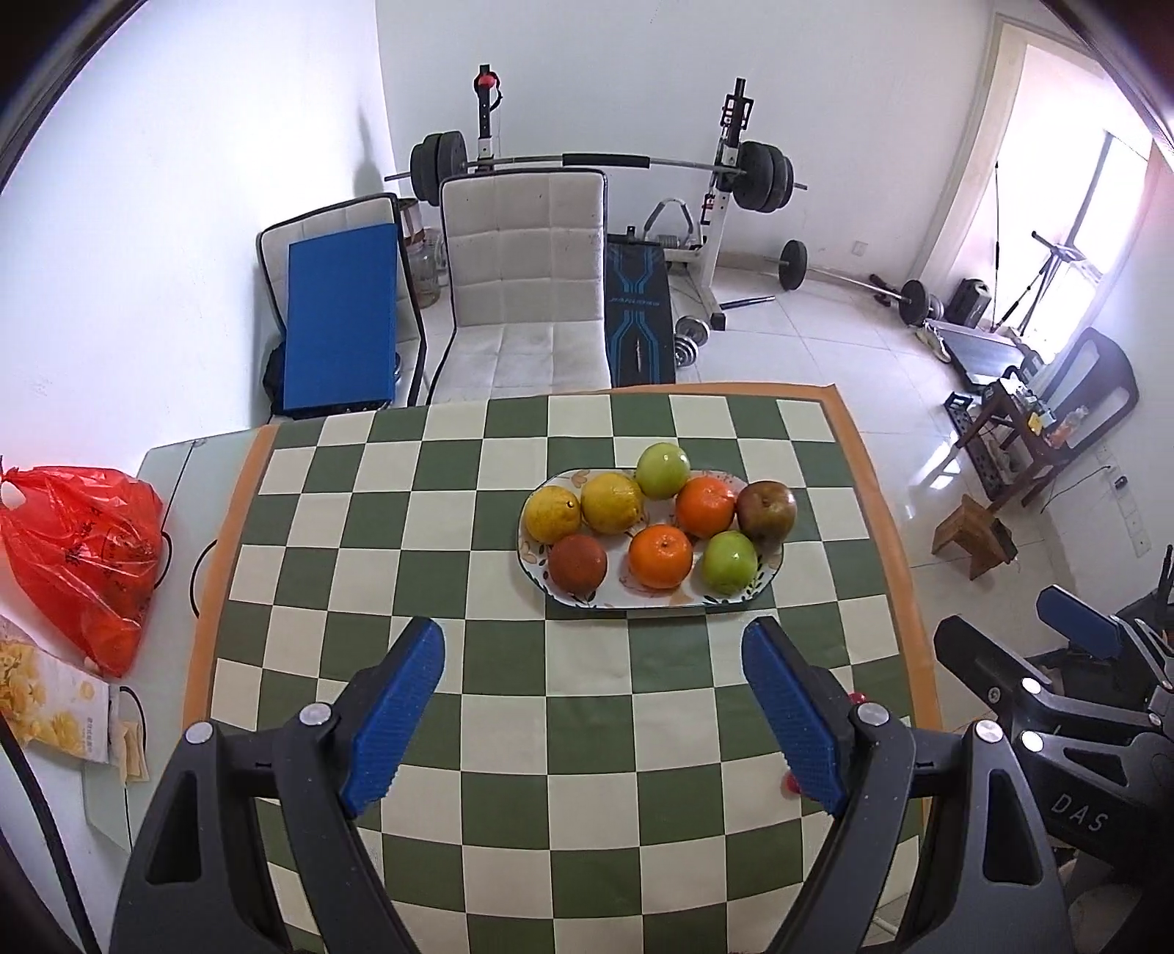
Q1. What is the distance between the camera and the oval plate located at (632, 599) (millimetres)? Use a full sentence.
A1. The camera is separated from the oval plate located at (632, 599) by 427 mm.

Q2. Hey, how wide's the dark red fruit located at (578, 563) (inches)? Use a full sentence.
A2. For the dark red fruit located at (578, 563), the width is 2 in.

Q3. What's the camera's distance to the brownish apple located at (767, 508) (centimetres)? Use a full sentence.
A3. Measured from the camera, the brownish apple located at (767, 508) is 41 cm away.

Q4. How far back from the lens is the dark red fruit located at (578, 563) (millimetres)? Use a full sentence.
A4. The distance from the camera to the dark red fruit located at (578, 563) is 401 mm.

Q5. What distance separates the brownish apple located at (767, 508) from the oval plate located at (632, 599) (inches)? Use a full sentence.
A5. Going straight from the brownish apple located at (767, 508) to the oval plate located at (632, 599) covers 6 in.

